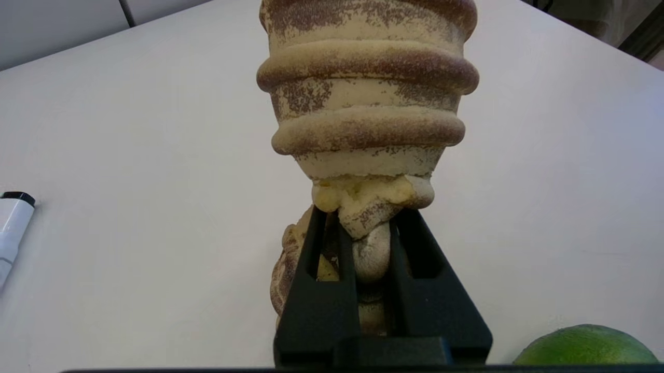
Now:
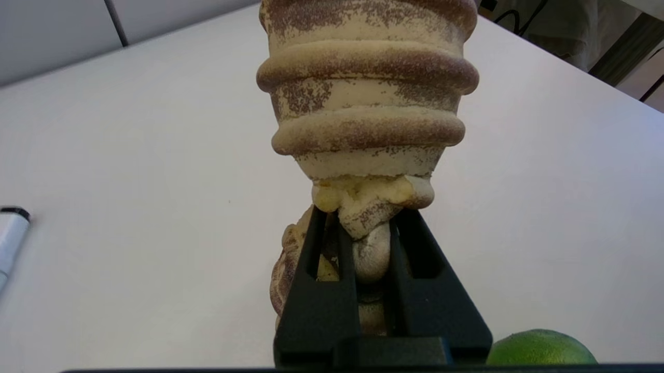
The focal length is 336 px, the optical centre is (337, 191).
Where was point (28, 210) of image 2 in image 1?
[33, 195]
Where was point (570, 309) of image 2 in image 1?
[615, 302]
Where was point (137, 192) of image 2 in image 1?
[146, 177]
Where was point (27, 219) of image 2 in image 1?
[32, 205]
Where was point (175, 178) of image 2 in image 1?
[185, 162]
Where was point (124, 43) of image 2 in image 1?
[131, 23]
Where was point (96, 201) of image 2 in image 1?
[103, 187]
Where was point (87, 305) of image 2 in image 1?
[95, 296]
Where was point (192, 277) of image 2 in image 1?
[205, 267]
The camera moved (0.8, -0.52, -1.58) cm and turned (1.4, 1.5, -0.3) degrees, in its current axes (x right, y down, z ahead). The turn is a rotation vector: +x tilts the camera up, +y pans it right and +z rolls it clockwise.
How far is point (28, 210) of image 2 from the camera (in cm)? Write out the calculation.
Match in image 1: (33, 195)
Lens distortion: small
Corrected for the turn = (33, 195) rotated by (-1.4, -1.5, 0.3) degrees = (16, 202)
Parallax in x = 16 - 28 = -12 px
Pixels from centre = 16 - 337 = -321 px
Depth = (focal length * move right - pixels from centre * move ahead) / parallax = (336 * 0.8 - (-321) * (-1.58)) / (-12) = (268.8 - 507.18) / (-12) = -238.38 / (-12) = 19.9 cm
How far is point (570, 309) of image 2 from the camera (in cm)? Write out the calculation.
Match in image 1: (615, 302)
Lens distortion: small
Corrected for the turn = (615, 302) rotated by (-1.4, -1.5, 0.3) degrees = (602, 310)
Parallax in x = 602 - 570 = 32 px
Pixels from centre = 602 - 337 = 265 px
Depth = (focal length * move right - pixels from centre * move ahead) / parallax = (336 * 0.8 - 265 * (-1.58)) / 32 = (268.8 - (-418.7)) / 32 = 687.5 / 32 = 21.5 cm
